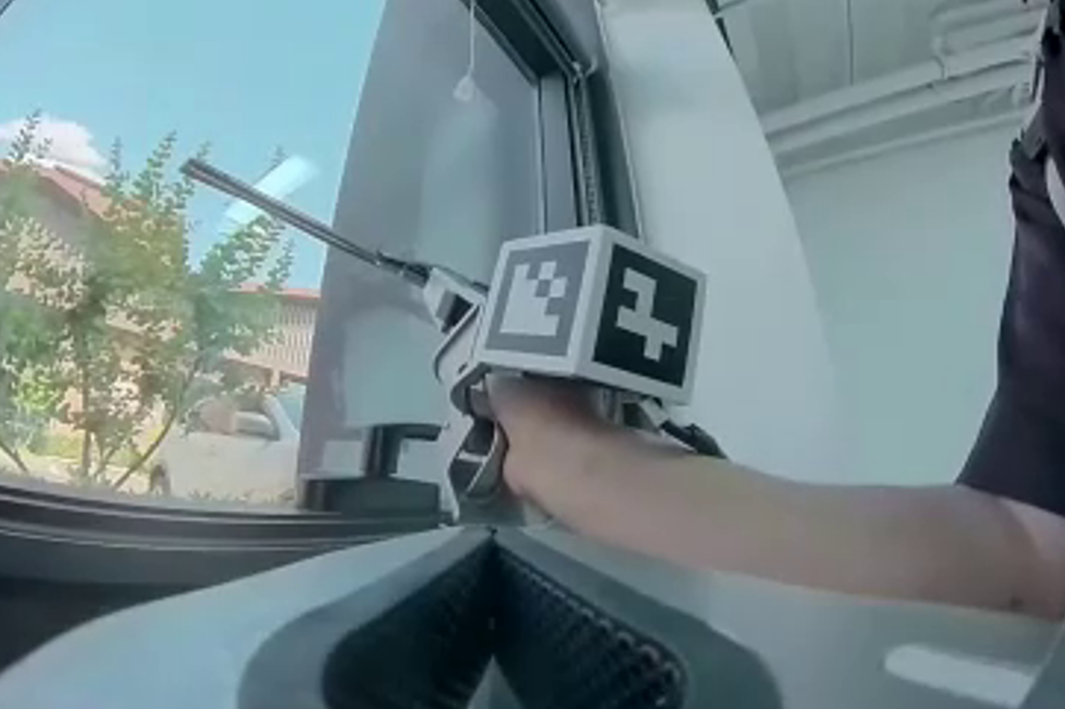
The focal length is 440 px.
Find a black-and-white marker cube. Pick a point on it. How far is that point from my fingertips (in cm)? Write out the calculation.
Where the fingertips would meet: at (513, 517), depth ≈ 11.0 cm
Black-and-white marker cube: at (589, 304), depth ≈ 17.0 cm
Forward = object depth - fingertip depth = 17.0 - 11.0 = 6.0 cm
Right of the fingertips ≈ 3.4 cm
Down from the fingertips ≈ -5.7 cm
Straight-line distance = sqrt(forward^2 + right^2 + down^2) = sqrt(6.0^2 + 3.4^2 + (-5.7)^2) = 8.9 cm
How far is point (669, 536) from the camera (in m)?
0.166
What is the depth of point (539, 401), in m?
0.216
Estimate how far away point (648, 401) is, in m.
0.188
